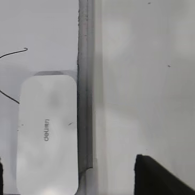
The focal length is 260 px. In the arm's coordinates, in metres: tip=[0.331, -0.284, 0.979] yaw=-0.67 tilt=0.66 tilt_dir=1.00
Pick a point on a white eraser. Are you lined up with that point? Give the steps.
White eraser: at (47, 136)
Where the gripper would land if it went straight down: (76, 176)
Offset right in the image ≈ -0.028 m
Offset up in the image ≈ 0.039 m
Image right, in the arm's axes = (cos(yaw), sin(yaw)) = (cos(-0.67), sin(-0.67)) = (0.784, -0.621)
Image up, in the arm's axes = (-sin(yaw), cos(yaw)) = (0.621, 0.784)
Move = offset right · image right + offset up · image up = -0.028 · (0.784, -0.621) + 0.039 · (0.621, 0.784) = (0.002, 0.048) m
Target = tip + move = (0.331, -0.284) + (0.002, 0.048) = (0.333, -0.236) m
Length of the move = √(0.002² + 0.048²) = 0.048 m
Lined up (within 0.02 m)? 0.048 ≥ 0.02, so no
